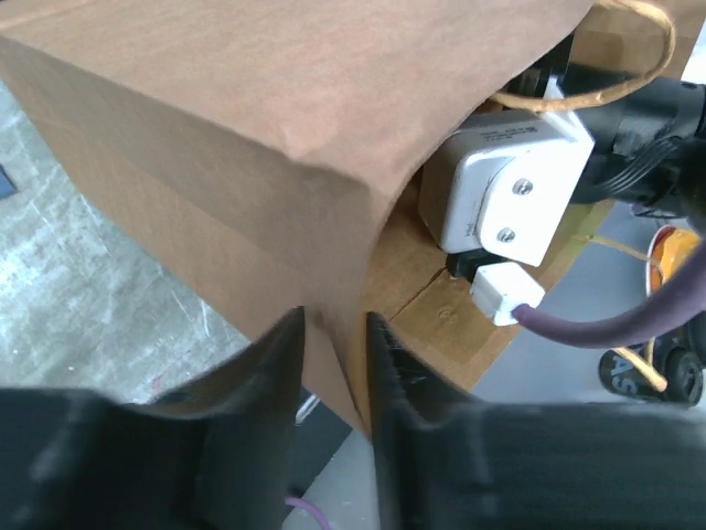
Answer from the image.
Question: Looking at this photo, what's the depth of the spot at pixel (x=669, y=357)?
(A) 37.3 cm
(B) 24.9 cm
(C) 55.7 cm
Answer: C

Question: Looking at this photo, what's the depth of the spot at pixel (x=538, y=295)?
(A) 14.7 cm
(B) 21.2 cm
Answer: A

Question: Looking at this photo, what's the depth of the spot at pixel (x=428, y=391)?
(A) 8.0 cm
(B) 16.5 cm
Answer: A

